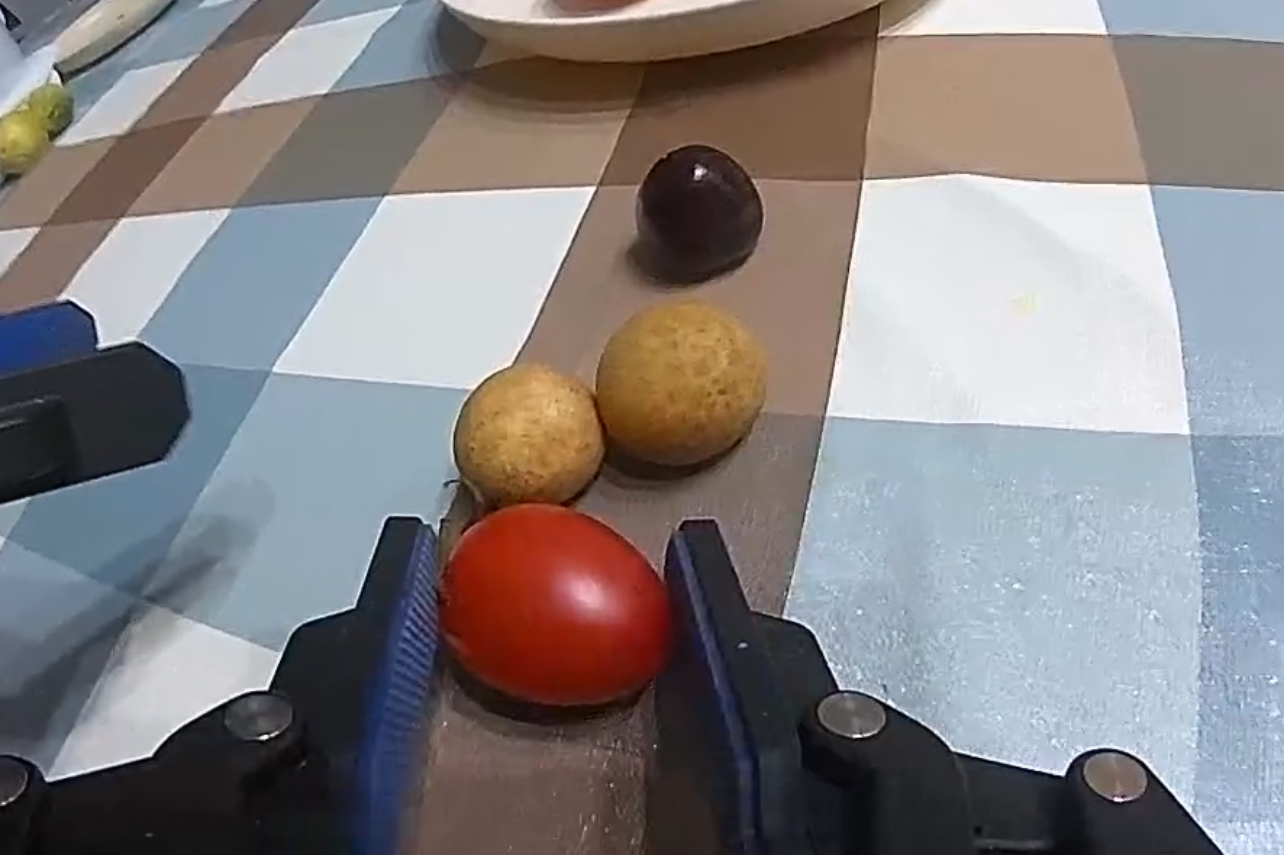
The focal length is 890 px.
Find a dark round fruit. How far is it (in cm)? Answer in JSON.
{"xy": [696, 203], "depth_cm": 17.5}
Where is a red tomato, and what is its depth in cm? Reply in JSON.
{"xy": [551, 609], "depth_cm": 11.2}
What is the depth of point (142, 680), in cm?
16.1
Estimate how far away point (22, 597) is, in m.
0.19
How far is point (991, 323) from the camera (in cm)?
15.1
